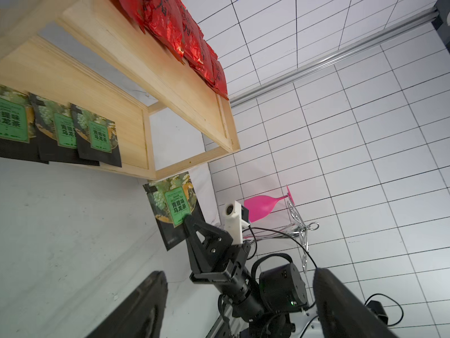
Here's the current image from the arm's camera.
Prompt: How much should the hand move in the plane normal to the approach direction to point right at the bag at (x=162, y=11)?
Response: left by 7.4 cm, up by 13.6 cm

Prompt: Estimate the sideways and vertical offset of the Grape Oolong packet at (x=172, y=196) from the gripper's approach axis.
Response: left by 9.1 cm, down by 6.8 cm

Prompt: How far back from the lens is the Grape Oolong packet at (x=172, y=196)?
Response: 27.5 cm

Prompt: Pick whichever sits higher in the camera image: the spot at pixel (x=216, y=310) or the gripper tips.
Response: the gripper tips

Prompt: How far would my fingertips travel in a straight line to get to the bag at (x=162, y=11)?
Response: 23.7 cm

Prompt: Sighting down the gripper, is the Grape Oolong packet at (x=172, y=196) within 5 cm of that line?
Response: nope

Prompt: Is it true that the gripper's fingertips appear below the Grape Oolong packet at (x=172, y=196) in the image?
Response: yep

